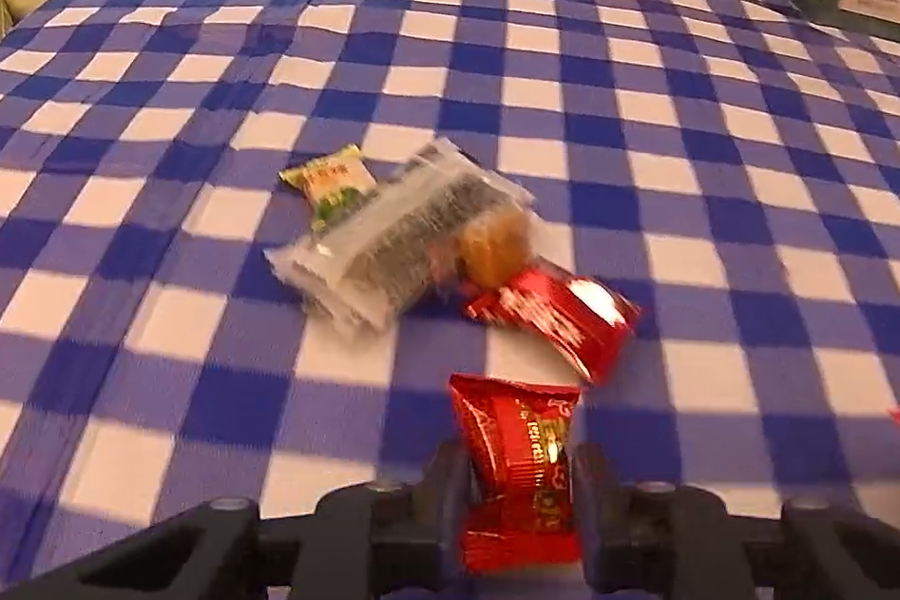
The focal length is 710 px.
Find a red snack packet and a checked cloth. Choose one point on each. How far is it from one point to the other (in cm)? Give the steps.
Red snack packet: pixel (578, 314), depth ≈ 21.3 cm
Checked cloth: pixel (55, 344), depth ≈ 19.0 cm
Gap across the image ≈ 16.5 cm
Depth gap = 21.3 - 19.0 = 2.3 cm
Straight-line distance = √(gap across the image² + depth gap²) = √(16.5² + 2.3²) = 16.7 cm
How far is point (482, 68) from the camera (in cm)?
34.3
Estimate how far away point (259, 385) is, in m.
0.194
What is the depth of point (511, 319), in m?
0.217
